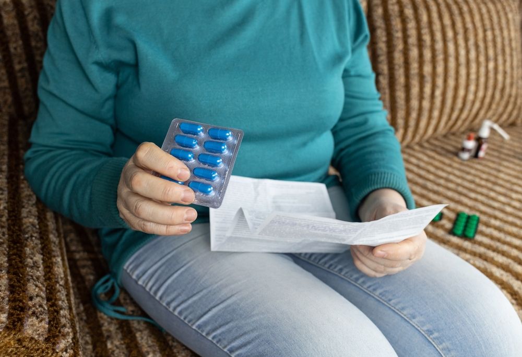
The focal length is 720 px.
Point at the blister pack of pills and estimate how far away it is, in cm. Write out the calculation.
Location: (203, 157)
Edges: (190, 120), (220, 205)
Size in pixels = √((220 - 190)² + (205 - 120)²) = 90 px
Physical size ≈ 8.2 cm
Depth = focal length × physical size / size in pixels = 720 × 8.2 / 90 = 65.6 cm
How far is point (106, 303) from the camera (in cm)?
76.8
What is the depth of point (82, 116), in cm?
75.7
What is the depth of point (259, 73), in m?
0.770
